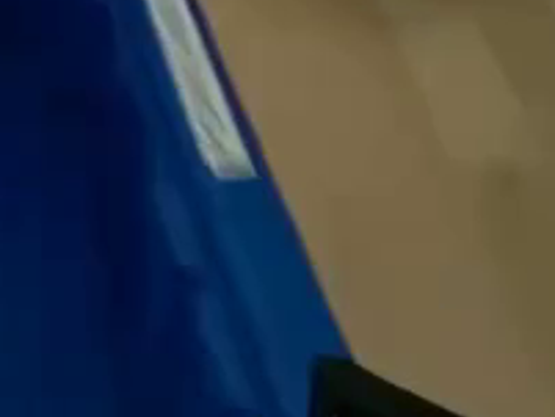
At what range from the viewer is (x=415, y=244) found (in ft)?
1.439

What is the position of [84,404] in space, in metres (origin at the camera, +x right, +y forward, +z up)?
(-0.081, 0.370, -0.083)

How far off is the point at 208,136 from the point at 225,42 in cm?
31.0

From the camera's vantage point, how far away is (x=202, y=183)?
19.0cm

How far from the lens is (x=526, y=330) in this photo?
420mm

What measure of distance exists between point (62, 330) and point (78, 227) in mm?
54

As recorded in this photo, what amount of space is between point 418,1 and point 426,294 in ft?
0.601

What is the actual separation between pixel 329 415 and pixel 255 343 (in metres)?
0.068

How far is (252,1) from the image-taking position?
20.36 inches

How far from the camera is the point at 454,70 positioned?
0.500 m

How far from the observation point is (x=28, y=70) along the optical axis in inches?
18.26

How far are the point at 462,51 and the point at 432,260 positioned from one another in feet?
0.431

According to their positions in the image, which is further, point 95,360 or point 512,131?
point 512,131

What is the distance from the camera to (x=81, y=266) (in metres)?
0.405

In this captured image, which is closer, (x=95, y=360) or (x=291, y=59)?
(x=95, y=360)

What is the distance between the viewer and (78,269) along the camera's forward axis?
0.404m

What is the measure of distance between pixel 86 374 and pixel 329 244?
0.423 feet

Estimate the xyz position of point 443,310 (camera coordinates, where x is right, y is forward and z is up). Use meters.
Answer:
(0.069, 0.421, -0.045)

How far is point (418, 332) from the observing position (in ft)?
1.355

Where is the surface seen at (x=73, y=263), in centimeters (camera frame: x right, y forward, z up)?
(-9.4, 40.6, -2.5)
